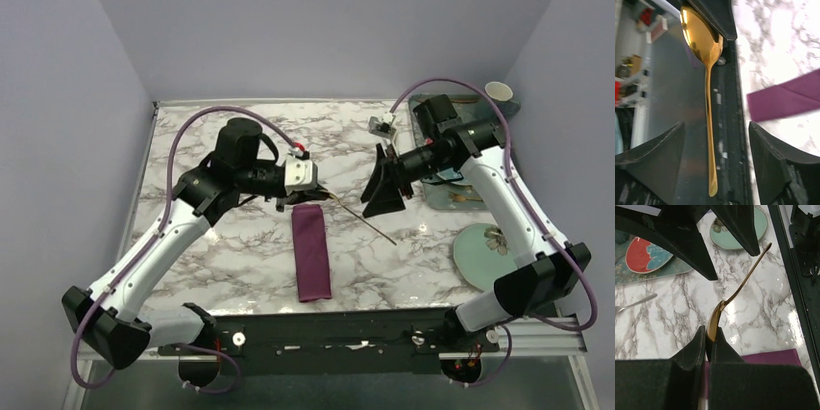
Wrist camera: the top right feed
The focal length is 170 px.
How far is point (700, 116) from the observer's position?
22.57 inches

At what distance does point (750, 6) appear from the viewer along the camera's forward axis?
0.546 m

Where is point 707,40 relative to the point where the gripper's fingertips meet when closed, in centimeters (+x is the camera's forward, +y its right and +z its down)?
(-1.1, -0.7, -7.2)

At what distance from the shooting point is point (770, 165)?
3.37 inches

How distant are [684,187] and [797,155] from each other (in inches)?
21.88

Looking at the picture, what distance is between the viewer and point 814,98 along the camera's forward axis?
35.4 centimetres

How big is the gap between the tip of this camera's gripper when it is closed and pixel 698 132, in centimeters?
42.8

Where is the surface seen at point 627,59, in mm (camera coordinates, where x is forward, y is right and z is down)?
(2167, -1152, -554)

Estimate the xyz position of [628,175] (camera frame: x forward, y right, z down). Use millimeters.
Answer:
(64, -34, 27)

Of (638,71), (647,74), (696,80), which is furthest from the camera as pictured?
(638,71)

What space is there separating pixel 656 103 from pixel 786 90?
574mm

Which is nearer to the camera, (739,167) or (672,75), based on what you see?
(739,167)

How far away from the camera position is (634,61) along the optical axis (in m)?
2.094

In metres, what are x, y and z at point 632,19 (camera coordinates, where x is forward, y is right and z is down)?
(2.721, -1.367, -1.328)

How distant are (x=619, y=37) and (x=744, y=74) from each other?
99.28 inches

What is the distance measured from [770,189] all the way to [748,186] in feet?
1.243

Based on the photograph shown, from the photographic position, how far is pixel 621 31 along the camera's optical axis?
247.8 cm

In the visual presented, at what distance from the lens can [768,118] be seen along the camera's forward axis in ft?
1.340

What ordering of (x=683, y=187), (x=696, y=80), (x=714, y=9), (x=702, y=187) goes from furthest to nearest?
(x=696, y=80), (x=683, y=187), (x=702, y=187), (x=714, y=9)

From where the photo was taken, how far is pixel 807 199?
0.054 metres

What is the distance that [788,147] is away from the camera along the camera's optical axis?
0.087 m

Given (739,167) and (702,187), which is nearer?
(739,167)

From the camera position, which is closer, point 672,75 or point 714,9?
point 714,9

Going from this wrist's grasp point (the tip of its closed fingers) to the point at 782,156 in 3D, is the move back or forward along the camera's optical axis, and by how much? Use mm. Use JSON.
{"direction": "back", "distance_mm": 77}

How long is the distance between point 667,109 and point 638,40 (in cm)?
242.4

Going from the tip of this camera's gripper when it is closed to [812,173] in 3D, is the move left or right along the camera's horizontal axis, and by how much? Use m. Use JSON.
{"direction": "right", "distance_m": 0.027}

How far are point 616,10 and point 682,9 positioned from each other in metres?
2.564
